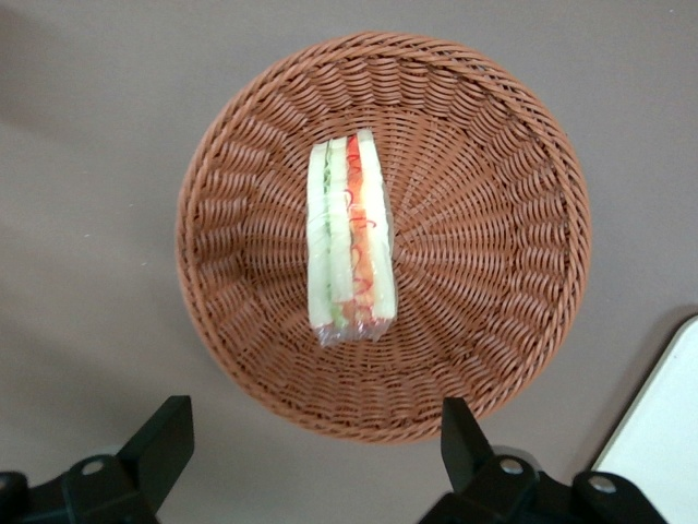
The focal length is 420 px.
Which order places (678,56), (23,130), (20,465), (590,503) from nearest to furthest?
(590,503) → (678,56) → (23,130) → (20,465)

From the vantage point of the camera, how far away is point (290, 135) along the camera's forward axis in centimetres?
32.6

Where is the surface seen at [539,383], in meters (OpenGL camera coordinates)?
(0.165, -0.102, -0.371)

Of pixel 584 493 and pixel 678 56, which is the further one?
pixel 678 56

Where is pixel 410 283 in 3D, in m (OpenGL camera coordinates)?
(0.047, -0.012, -0.341)

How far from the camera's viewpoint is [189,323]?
0.37 meters

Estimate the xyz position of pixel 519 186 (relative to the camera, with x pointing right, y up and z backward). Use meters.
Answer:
(0.125, 0.061, -0.315)

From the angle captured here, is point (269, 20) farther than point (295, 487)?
No

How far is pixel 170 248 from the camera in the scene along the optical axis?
359mm

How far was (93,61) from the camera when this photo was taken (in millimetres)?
334

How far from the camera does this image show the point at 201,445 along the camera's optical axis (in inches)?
15.41

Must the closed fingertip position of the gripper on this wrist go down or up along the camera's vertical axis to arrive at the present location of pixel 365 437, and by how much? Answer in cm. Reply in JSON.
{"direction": "down", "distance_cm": 7.8}

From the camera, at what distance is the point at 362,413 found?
0.34 metres

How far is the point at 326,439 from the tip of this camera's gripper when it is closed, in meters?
0.25

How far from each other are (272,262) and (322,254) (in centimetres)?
10.7

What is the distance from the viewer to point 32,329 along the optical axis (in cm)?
37.6

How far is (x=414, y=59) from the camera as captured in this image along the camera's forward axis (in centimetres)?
27.7

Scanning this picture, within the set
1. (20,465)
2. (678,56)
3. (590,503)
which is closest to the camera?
(590,503)

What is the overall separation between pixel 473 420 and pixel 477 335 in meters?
0.23

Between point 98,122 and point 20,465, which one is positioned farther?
point 20,465

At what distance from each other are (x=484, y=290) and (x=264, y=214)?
0.19 m

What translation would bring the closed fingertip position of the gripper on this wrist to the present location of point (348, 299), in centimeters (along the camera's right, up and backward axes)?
(1.0, 3.5, -6.7)

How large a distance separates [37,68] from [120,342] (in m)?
0.23

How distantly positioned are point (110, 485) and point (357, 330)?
146 millimetres

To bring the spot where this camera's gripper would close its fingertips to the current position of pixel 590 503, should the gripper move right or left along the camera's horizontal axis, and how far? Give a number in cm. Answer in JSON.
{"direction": "right", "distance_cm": 6.3}

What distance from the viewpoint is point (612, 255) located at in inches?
13.75

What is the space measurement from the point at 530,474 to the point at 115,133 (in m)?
0.37
